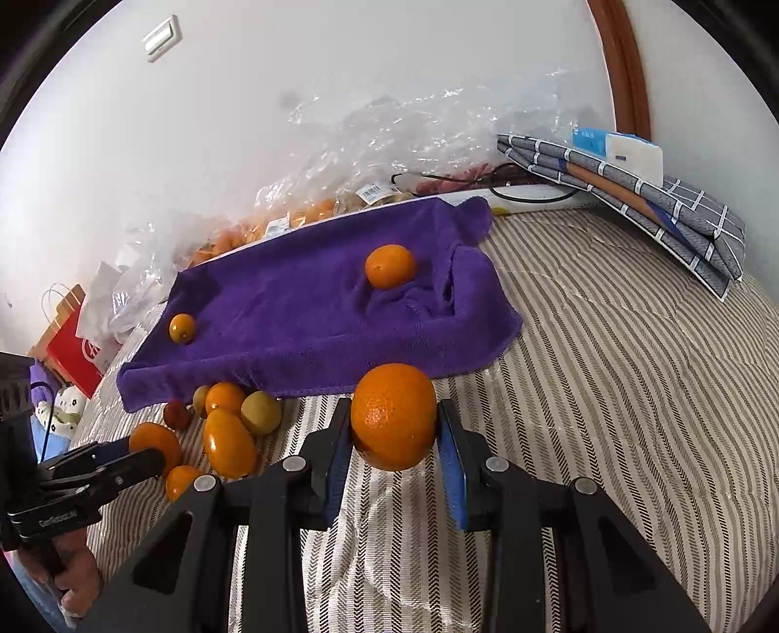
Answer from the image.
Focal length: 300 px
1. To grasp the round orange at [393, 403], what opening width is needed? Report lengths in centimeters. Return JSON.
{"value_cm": 3.1}
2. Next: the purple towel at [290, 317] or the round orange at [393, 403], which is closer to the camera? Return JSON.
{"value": "round orange"}
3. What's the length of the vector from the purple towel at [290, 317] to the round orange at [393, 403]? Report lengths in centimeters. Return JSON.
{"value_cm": 17.9}
